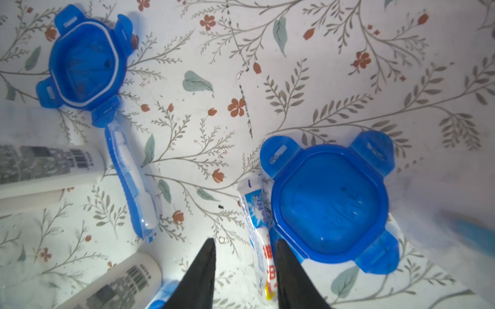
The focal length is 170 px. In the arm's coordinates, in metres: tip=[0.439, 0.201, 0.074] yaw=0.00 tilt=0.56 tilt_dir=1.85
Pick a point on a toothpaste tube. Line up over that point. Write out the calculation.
Toothpaste tube: pixel (250, 189)
Spot straight below the gripper: (254, 226)
Offset right in the picture ≈ -0.005 m
Offset up in the picture ≈ 0.025 m
Picture right, in the arm's axes = (cos(yaw), sin(yaw)) = (cos(0.00), sin(0.00)) = (1.000, 0.000)
Picture up, in the arm's axes = (-sin(yaw), cos(yaw)) = (0.000, 1.000)
Move = offset right * picture right + offset up * picture up = -0.005 * (1.000, 0.000) + 0.025 * (0.000, 1.000) = (-0.005, 0.025) m
Goal = tip + move = (0.439, 0.201) + (-0.005, 0.025) = (0.434, 0.226) m
Distance to move = sqrt((-0.005)^2 + 0.025^2) = 0.025 m
Lined up before the move (within 0.02 m)? 0.025 >= 0.02, so no
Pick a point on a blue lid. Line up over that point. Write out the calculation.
Blue lid: pixel (329, 193)
Spot straight below the gripper: (254, 226)
Offset right in the picture ≈ 0.058 m
Offset up in the picture ≈ 0.022 m
Picture right, in the arm's axes = (cos(yaw), sin(yaw)) = (cos(0.00), sin(0.00)) = (1.000, 0.000)
Picture up, in the arm's axes = (-sin(yaw), cos(yaw)) = (0.000, 1.000)
Move = offset right * picture right + offset up * picture up = 0.058 * (1.000, 0.000) + 0.022 * (0.000, 1.000) = (0.058, 0.022) m
Goal = tip + move = (0.439, 0.201) + (0.058, 0.022) = (0.497, 0.223) m
Distance to move = sqrt(0.058^2 + 0.022^2) = 0.062 m
Lined up before the move (within 0.02 m)? 0.062 >= 0.02, so no
